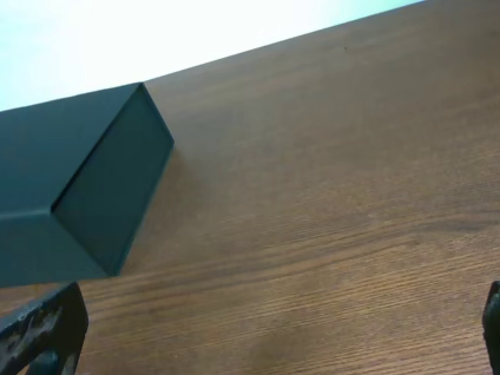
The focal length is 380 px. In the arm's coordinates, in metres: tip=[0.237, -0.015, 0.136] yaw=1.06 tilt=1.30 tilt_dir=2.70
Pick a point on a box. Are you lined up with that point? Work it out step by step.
Box: pixel (34, 190)
Where the gripper would land if it went straight down: below the image
Offset right in the image ≈ -0.209 m
Offset up in the image ≈ 0.149 m
Image right, in the arm's axes = (cos(yaw), sin(yaw)) = (cos(1.06), sin(1.06)) = (0.489, 0.872)
Image up, in the arm's axes = (-sin(yaw), cos(yaw)) = (-0.872, 0.489)
Move = offset right * image right + offset up * image up = -0.209 * (0.489, 0.872) + 0.149 * (-0.872, 0.489) = (-0.232, -0.109) m
Target = tip + move = (0.237, -0.015) + (-0.232, -0.109) = (0.005, -0.124) m
Distance to move = sqrt((-0.232)^2 + (-0.109)^2) = 0.256 m
Lined up (within 0.02 m)? 0.256 >= 0.02, so no
